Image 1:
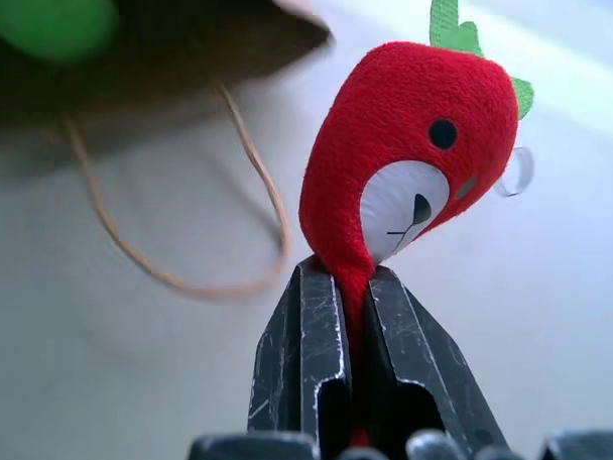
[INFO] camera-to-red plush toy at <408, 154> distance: 7.9 centimetres
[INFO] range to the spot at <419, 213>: 8.4 centimetres
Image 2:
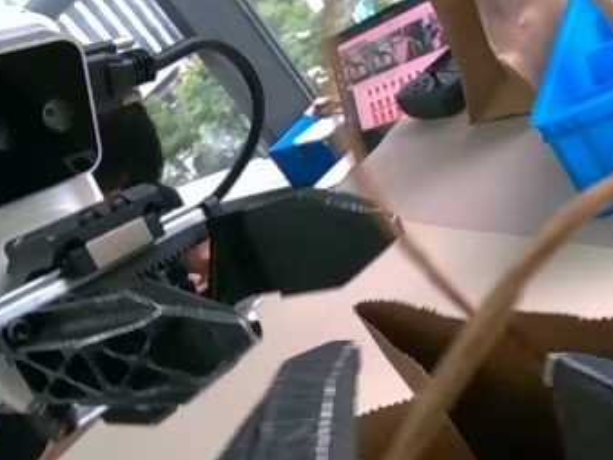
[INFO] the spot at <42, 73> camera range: 19.8 centimetres
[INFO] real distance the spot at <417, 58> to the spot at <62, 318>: 99.4 centimetres
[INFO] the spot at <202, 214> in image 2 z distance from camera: 21.2 centimetres
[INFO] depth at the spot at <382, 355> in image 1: 6.3 centimetres
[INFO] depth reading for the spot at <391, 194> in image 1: 8.1 centimetres
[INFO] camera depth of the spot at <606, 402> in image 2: 7.6 centimetres
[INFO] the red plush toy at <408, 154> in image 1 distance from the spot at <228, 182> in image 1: 14.3 centimetres
